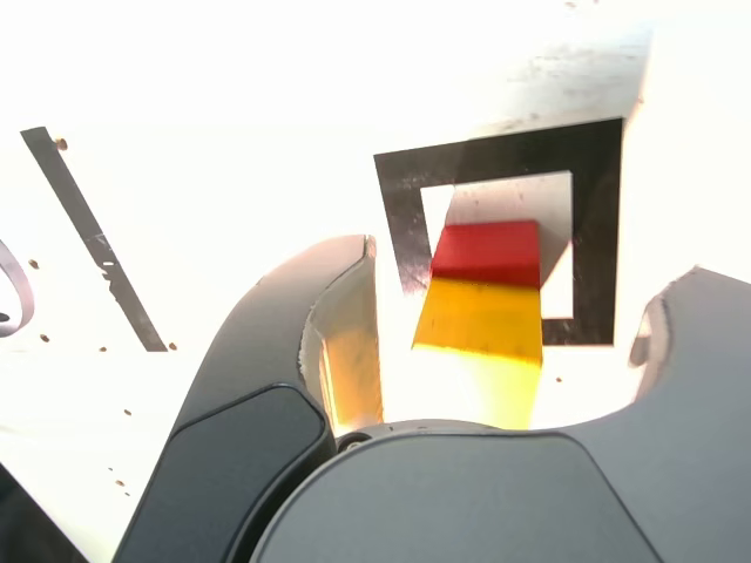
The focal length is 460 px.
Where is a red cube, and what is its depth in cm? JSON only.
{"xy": [491, 253], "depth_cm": 17.7}
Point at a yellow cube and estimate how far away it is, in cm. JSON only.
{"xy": [481, 334], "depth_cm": 14.6}
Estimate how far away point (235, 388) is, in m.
0.075
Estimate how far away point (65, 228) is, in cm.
27.1
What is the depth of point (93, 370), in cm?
34.1
